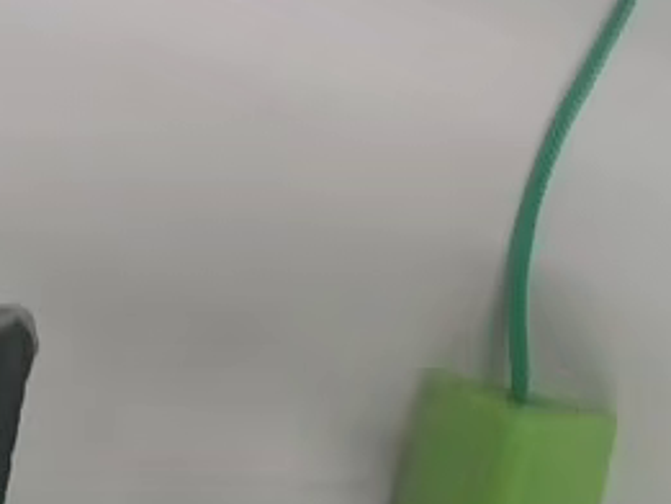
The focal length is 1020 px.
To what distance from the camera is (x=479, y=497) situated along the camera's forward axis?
144 mm

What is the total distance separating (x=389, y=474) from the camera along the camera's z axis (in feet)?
0.54

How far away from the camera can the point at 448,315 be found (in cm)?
16.4

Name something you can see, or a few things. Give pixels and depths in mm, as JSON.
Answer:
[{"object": "light green block", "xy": [507, 487], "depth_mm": 141}]

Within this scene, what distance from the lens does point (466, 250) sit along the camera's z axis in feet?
0.54

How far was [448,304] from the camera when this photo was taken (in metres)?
0.16

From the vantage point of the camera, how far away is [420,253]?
0.17 metres

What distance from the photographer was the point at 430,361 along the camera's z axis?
0.16 meters
